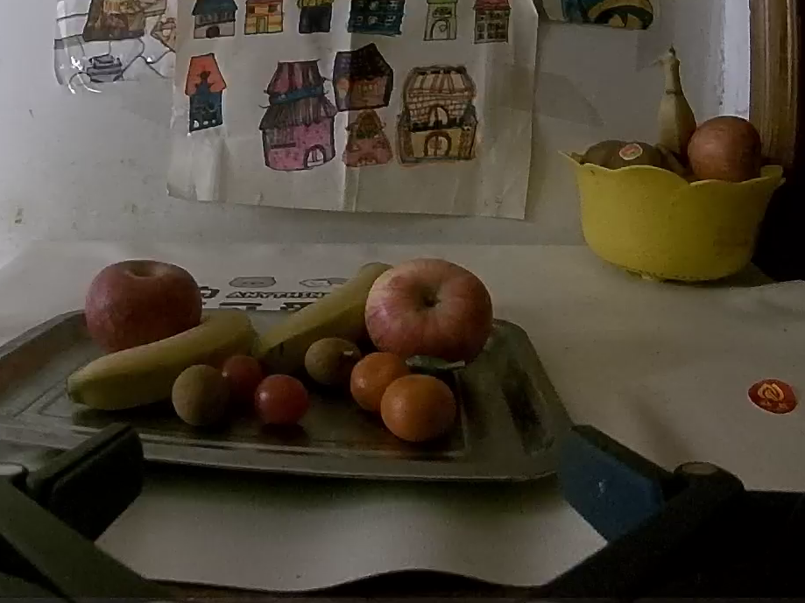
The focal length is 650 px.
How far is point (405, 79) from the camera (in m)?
0.625
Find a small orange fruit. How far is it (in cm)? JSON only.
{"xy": [376, 371], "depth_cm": 30.9}
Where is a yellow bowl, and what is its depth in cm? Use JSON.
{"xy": [648, 221], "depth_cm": 48.0}
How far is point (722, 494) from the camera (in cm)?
7.6
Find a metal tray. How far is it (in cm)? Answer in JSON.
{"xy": [10, 395], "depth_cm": 30.7}
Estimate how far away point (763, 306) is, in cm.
43.6
